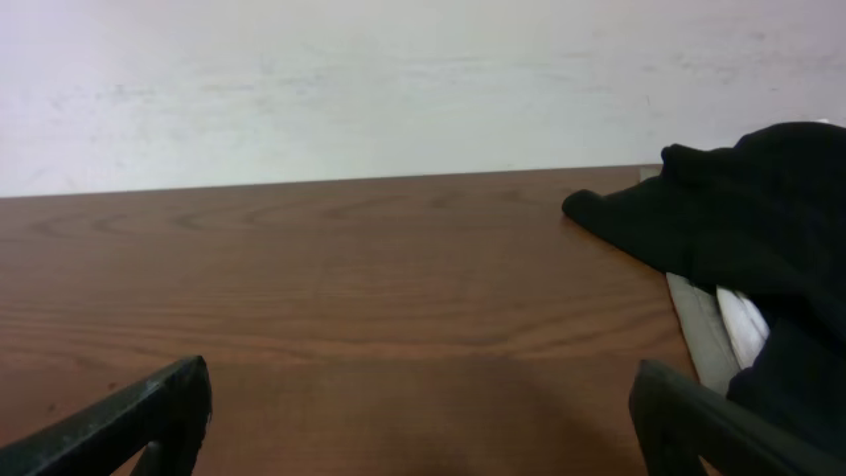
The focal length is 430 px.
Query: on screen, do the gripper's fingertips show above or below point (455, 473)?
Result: above
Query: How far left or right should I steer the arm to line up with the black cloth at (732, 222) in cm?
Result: 28.5 cm to the right
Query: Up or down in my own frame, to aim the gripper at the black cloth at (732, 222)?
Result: down
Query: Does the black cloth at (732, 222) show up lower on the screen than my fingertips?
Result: no
